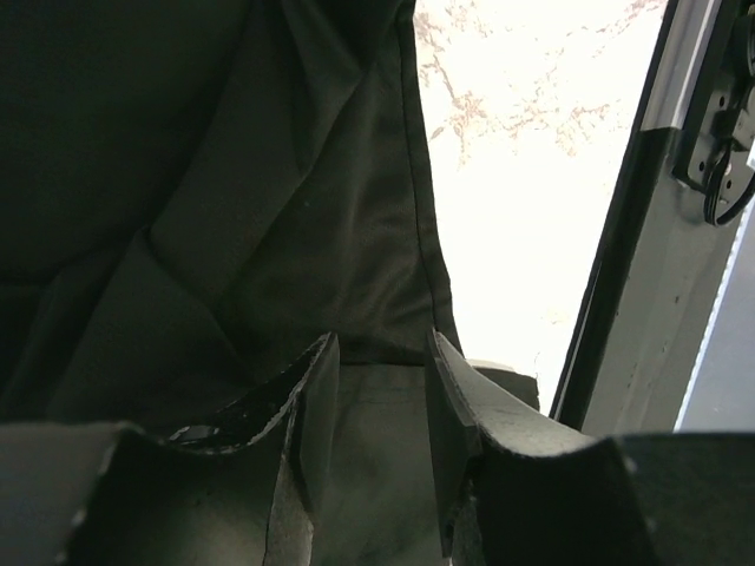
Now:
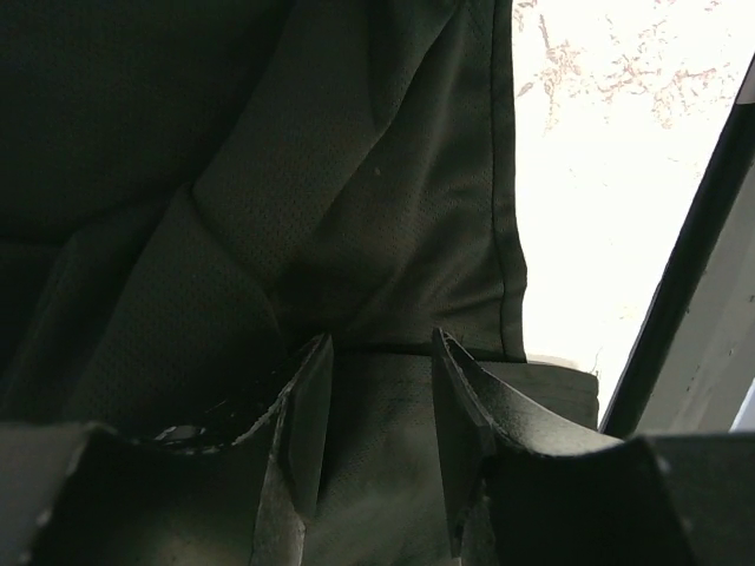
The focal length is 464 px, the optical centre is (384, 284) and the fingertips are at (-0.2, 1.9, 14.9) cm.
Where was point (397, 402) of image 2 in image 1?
[350, 409]
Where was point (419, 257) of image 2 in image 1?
[357, 277]
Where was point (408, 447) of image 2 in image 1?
[365, 447]
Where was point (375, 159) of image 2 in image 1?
[303, 195]
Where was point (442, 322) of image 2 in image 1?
[385, 333]
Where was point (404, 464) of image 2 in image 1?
[361, 462]
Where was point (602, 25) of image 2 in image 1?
[500, 76]
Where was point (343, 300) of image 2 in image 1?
[289, 316]
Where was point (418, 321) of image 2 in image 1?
[363, 332]
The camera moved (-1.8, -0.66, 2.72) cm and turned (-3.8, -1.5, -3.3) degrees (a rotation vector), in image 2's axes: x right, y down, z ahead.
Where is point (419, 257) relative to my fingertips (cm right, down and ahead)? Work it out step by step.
Same point in image 1: (357, 277)
Lens distortion: small
Without the rotation = (357, 277) rotated by (3.8, 1.5, 3.3) degrees = (370, 245)
Shift in x = 370 − 419 = -49 px
Pixels from centre = 370 − 384 = -14 px
Depth = (focal length × move right − pixels from centre × move ahead) ÷ shift = (464 × (-1.8) − (-14) × 2.72) ÷ (-49) = (-835.2 − (-38.08)) ÷ (-49) = -797.12 ÷ (-49) = 16.3 cm
Right of the camera = (x − centre x) × depth ÷ focal length = (419 − 384) × 16.3 ÷ 464 = 1.2 cm
Down from the camera = (y − centre y) × depth ÷ focal length = (257 − 284) × 16.3 ÷ 464 = -0.9 cm
Offset = (right, down, depth) − fingertips = (1.2, -0.9, 16.3) − (-0.2, 1.9, 14.9) = (1.4, -2.8, 1.4) cm
Between the fingers? no
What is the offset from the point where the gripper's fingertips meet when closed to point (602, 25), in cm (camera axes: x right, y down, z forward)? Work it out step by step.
Same point in image 1: (500, 76)
Lens distortion: small
Without the rotation = (500, 76) rotated by (3.8, 1.5, 3.3) degrees = (530, 44)
Shift in x = 530 − 602 = -72 px
Pixels from centre = 530 − 384 = 146 px
Depth = (focal length × move right − pixels from centre × move ahead) ÷ shift = (464 × (-1.8) − 146 × 2.72) ÷ (-72) = (-835.2 − 397.12) ÷ (-72) = -1232.32 ÷ (-72) = 17.1 cm
Right of the camera ≈ 8.2 cm
Down from the camera ≈ -9.7 cm
Offset = (right, down, depth) − fingertips = (8.2, -9.7, 17.1) − (-0.2, 1.9, 14.9) = (8.4, -11.6, 2.2) cm
Between the fingers? no
